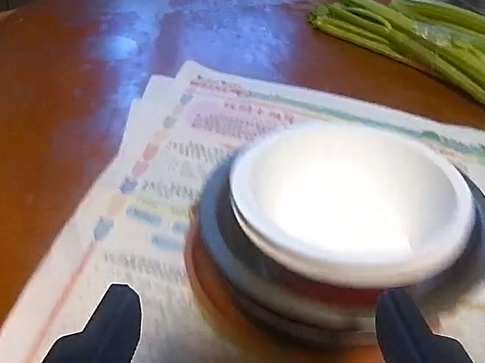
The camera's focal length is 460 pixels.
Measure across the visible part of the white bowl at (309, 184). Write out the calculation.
True span ≈ 10.6 cm
Edges: (230, 186), (472, 224)
Span in pixels = √((472 - 230)² + (224 - 186)²) = 245 px
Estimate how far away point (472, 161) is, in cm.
38.0
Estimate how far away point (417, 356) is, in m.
0.09
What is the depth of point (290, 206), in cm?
21.5
